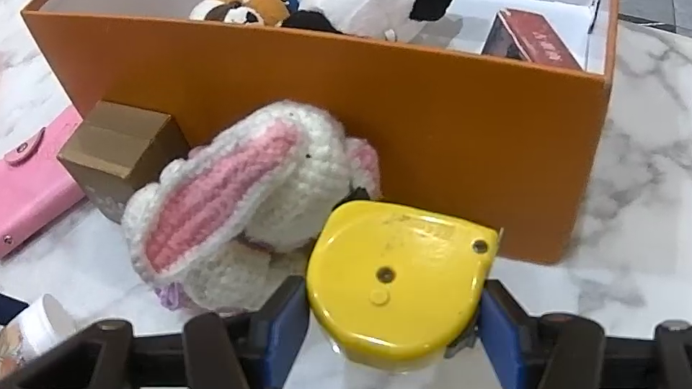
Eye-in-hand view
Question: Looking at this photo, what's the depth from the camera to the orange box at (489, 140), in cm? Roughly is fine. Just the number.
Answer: 19

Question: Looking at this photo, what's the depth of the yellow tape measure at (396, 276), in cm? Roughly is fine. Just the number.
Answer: 14

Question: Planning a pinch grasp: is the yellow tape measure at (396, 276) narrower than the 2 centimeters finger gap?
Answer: no

